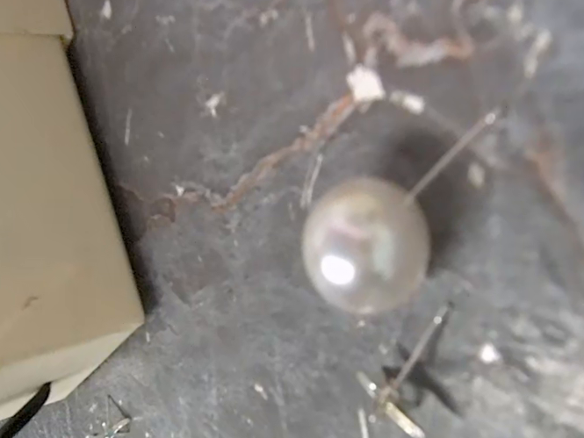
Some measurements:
I need to know which is nearer the camera, point <204, 256> or point <332, 326>.
point <332, 326>
I need to know which is nearer the camera, point <182, 324> or point <362, 222>.
point <362, 222>
how far is point <301, 314> from point <182, 324> in real life
Measure in millimetres.
38 millimetres
What's the distance between point <332, 326> and point <232, 54>? Measure in millimetres.
40 millimetres
Tell me how far it is between point <338, 38> and point <362, 222>. Measure in millimetres.
24 millimetres
Tell me the distance from the viewpoint to point <338, 38>. Measure in millimetres.
74 millimetres
